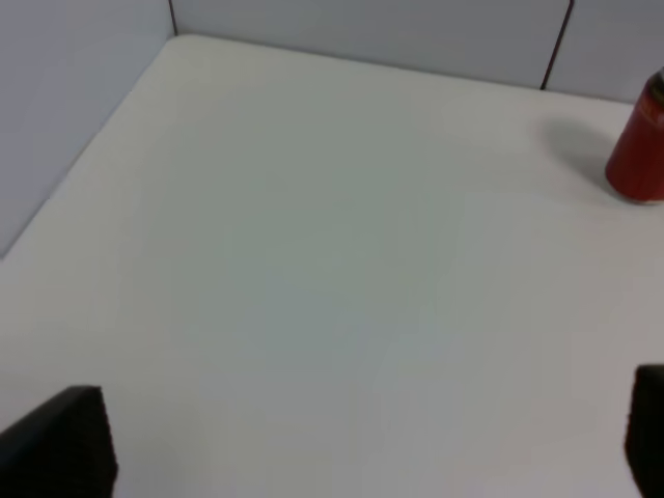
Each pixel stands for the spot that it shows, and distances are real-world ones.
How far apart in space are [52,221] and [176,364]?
0.549 ft

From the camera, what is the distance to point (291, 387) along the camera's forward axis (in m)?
0.399

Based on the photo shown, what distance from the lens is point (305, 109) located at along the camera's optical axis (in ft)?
2.045

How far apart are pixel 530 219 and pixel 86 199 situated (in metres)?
0.364

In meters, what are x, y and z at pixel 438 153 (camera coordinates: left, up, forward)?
(-0.100, 0.086, 0.590)

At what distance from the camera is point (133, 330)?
1.376 feet

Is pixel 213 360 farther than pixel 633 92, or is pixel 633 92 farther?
pixel 633 92

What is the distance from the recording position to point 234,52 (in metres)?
0.689

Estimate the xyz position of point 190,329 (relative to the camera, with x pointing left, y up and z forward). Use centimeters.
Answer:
(9.4, -5.6, 42.4)

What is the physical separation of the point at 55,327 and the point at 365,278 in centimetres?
21.6

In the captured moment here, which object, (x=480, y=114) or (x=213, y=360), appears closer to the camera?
(x=213, y=360)

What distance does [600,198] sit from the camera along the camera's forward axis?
55.9cm

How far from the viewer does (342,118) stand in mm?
617

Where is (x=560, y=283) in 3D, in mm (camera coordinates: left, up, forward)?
(-176, -29, 486)

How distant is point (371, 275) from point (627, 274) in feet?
0.655

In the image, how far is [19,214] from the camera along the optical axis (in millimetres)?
462

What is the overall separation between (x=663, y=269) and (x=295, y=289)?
0.291 metres

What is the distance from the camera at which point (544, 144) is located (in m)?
0.610

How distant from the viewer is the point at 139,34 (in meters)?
0.620

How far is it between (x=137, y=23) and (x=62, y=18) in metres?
0.137

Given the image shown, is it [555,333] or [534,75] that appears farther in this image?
[534,75]
